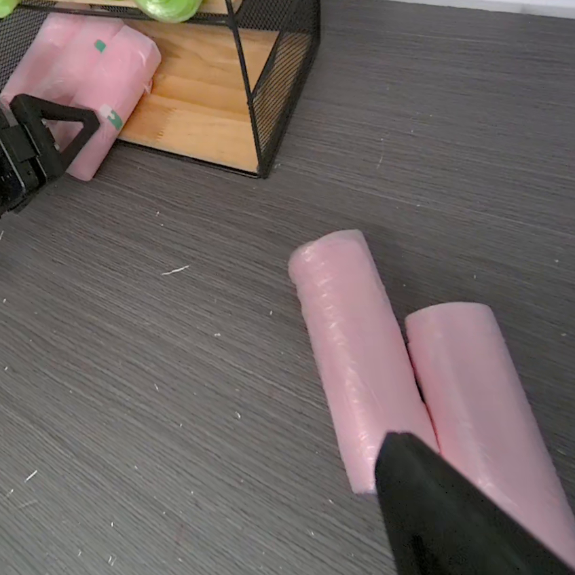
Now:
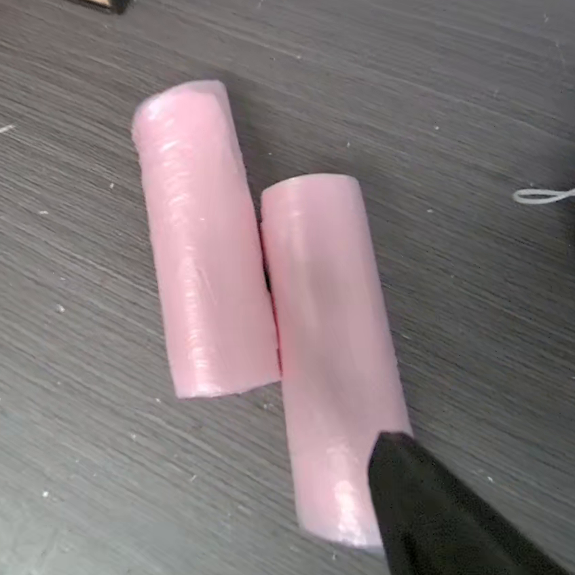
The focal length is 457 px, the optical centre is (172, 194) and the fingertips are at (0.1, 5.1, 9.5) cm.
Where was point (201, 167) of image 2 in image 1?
[353, 298]
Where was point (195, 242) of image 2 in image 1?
[356, 358]
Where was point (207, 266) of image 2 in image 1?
[368, 378]
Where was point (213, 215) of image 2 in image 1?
[368, 337]
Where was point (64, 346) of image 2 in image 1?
[243, 448]
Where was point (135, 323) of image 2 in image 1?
[303, 430]
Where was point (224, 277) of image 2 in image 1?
[383, 389]
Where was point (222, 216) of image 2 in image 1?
[375, 338]
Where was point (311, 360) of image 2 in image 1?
[472, 463]
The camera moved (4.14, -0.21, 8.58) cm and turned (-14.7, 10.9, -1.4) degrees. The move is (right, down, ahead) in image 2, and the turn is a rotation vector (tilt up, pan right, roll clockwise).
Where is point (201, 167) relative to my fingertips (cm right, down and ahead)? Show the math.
Match in image 1: (353, 298)
Lens distortion: small
Without the rotation = (353, 298) rotated by (14.7, -10.9, 1.4) degrees = (254, 179)
Shift in x = 254 - 201 = 53 px
Pixels from centre = 254 - 172 = 82 px
Depth = (focal length × move right - pixels from centre × move ahead) / shift = (457 × 4.14 - 82 × 8.58) / 53 = (1891.98 - 703.56) / 53 = 1188.42 / 53 = 22.4 cm
Right of the camera = (x - centre x) × depth / focal length = (201 - 172) × 22.4 / 457 = 1.4 cm
Down from the camera = (y - centre y) × depth / focal length = (167 - 194) × 22.4 / 457 = -1.3 cm
Offset = (right, down, depth) - fingertips = (1.4, -1.3, 22.4) - (0.1, 5.1, 9.5) = (1.3, -6.4, 12.9) cm
Would closing now pinch that exact spot? no
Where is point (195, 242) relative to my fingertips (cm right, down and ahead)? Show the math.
Match in image 1: (356, 358)
Lens distortion: small
Without the rotation = (356, 358) rotated by (14.7, -10.9, 1.4) degrees = (252, 232)
Shift in x = 252 - 195 = 57 px
Pixels from centre = 252 - 172 = 80 px
Depth = (focal length × move right - pixels from centre × move ahead) / shift = (457 × 4.14 - 80 × 8.58) / 57 = (1891.98 - 686.4) / 57 = 1205.58 / 57 = 21.2 cm
Right of the camera = (x - centre x) × depth / focal length = (195 - 172) × 21.2 / 457 = 1.1 cm
Down from the camera = (y - centre y) × depth / focal length = (242 - 194) × 21.2 / 457 = 2.2 cm
Offset = (right, down, depth) - fingertips = (1.1, 2.2, 21.2) - (0.1, 5.1, 9.5) = (1.0, -2.9, 11.7) cm
Would closing now pinch that exact spot? no
